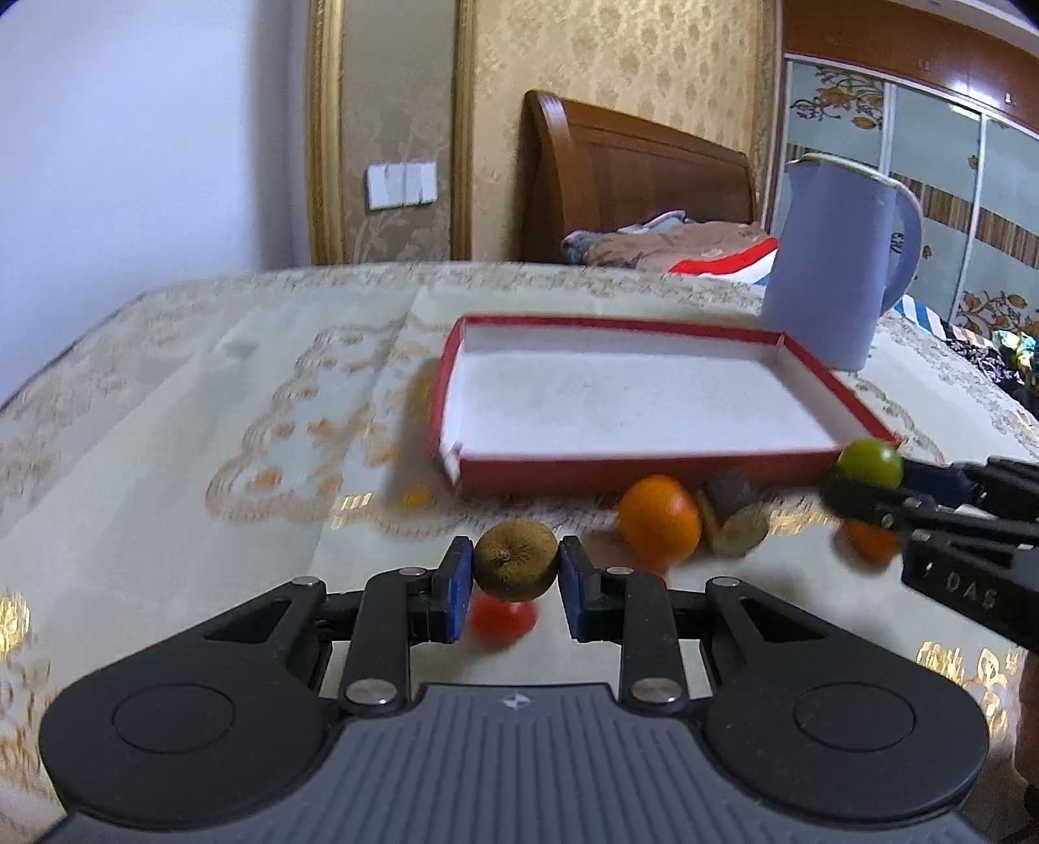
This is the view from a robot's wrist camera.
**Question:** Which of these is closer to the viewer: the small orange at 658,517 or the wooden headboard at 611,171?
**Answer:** Closer: the small orange

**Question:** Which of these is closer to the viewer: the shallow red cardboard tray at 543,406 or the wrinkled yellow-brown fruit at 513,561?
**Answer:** Closer: the wrinkled yellow-brown fruit

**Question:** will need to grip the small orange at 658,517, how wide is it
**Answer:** Something like 3.8 centimeters.

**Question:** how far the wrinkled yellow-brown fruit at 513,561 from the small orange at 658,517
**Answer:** Approximately 9.9 centimeters.

